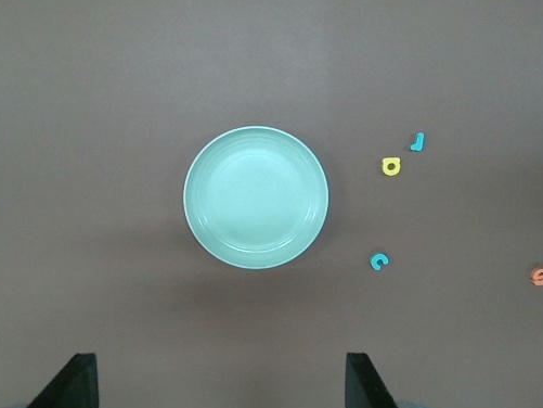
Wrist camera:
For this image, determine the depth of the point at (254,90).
57.3 cm.
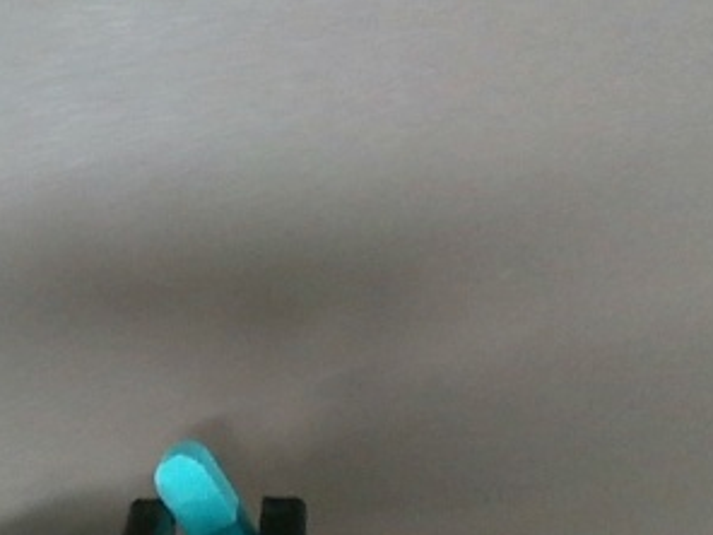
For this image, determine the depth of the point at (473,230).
19.2 cm.
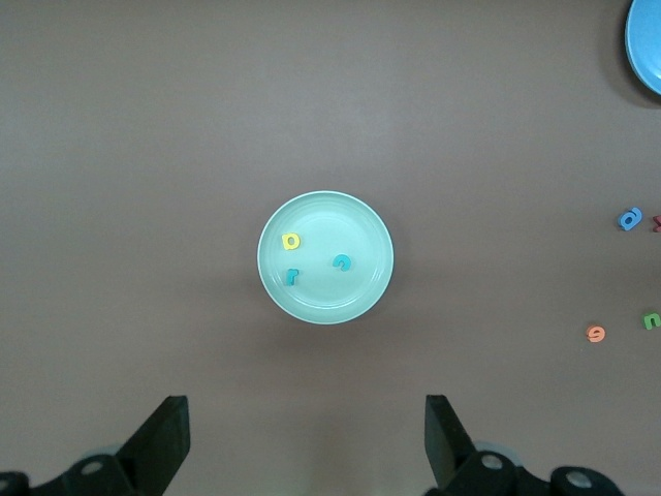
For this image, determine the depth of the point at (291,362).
63.4 cm.
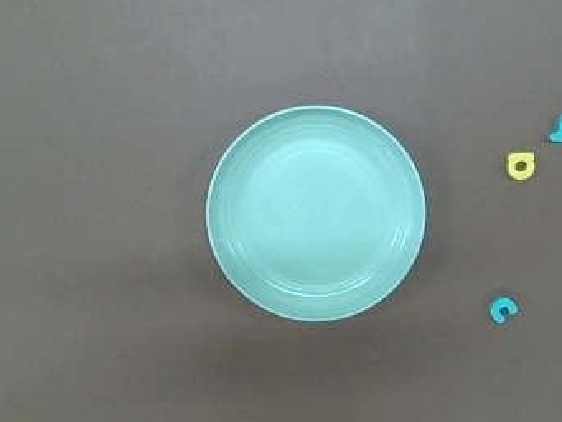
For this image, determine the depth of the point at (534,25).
56.8 cm.
